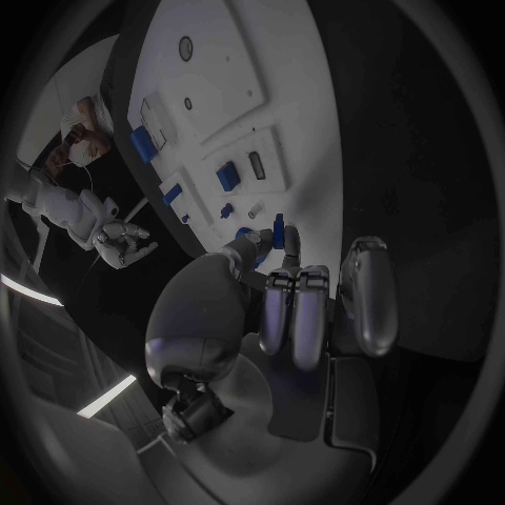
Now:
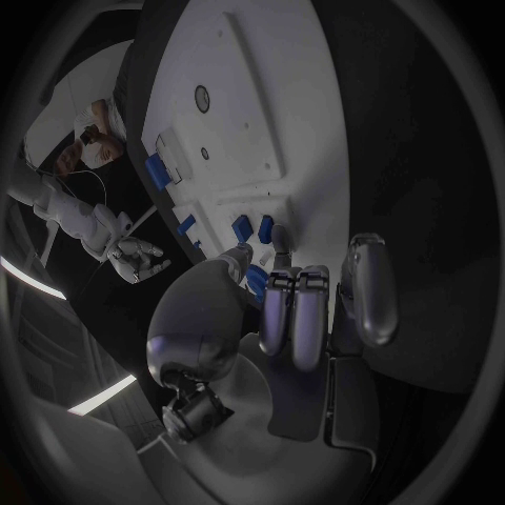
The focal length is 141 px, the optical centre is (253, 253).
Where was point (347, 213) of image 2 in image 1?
[339, 130]
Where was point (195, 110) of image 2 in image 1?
[179, 63]
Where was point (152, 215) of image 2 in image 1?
[142, 208]
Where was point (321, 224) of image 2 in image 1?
[312, 151]
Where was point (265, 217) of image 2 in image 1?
[251, 155]
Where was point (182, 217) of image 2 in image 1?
[167, 188]
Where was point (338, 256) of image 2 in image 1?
[334, 188]
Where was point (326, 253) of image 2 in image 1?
[321, 187]
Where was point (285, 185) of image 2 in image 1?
[270, 114]
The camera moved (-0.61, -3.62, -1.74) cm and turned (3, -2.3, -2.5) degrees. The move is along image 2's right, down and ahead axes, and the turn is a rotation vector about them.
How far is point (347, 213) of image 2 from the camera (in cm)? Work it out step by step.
Match in image 1: (339, 130)
Lens distortion: too large to triangulate
Estimated depth ~ 9.0 cm
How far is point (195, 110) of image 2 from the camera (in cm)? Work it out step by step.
Match in image 1: (179, 63)
Lens distortion: too large to triangulate
Estimated depth ~ 10.6 cm
